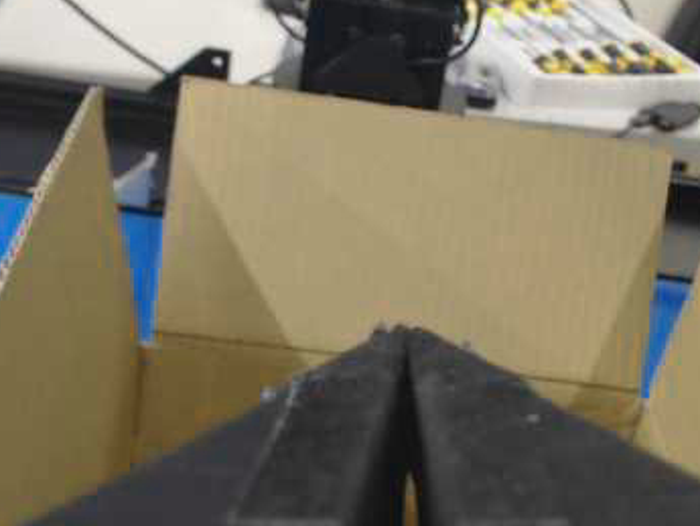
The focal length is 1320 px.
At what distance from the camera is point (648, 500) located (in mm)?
99

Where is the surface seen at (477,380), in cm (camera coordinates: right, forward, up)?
(1.3, 13.2, -1.2)

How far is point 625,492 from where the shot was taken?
0.330 ft

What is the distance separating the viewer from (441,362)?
5.39 inches

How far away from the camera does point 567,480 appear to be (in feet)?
0.341

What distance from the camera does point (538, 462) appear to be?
0.109 metres

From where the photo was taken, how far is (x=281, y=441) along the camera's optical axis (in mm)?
115

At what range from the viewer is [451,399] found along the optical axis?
0.124 meters

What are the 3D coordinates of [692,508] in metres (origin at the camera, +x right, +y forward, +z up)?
(0.026, 0.097, -0.018)

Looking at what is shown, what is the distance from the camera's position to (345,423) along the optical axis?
0.374 feet

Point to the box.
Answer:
(423,232)
